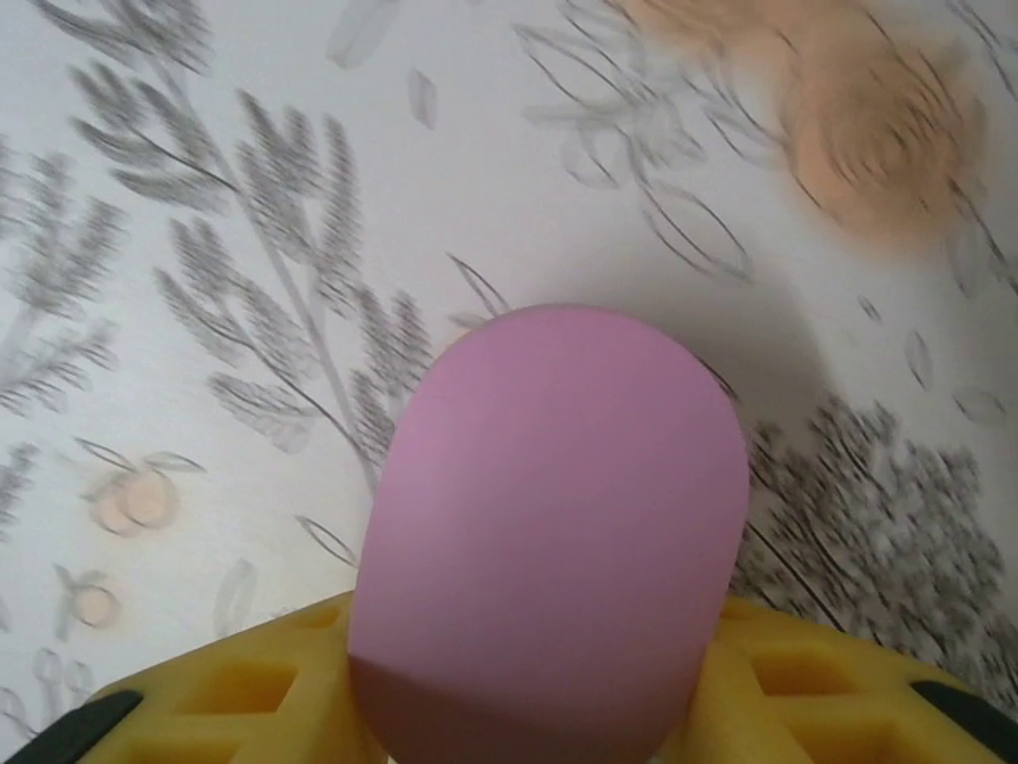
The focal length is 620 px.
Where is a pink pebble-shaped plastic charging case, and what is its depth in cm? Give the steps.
Location: (563, 500)
Opposite edges: (376, 504), (724, 594)
Size in pixels = √((724 - 376)² + (594 - 504)²) = 359 px
Physical size ≈ 4.1 cm
Depth = focal length · physical size / size in pixels = 620 · 4.1 / 359 = 7.1 cm
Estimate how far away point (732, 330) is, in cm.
9.6
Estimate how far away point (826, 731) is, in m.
0.058
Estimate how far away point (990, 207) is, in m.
0.094
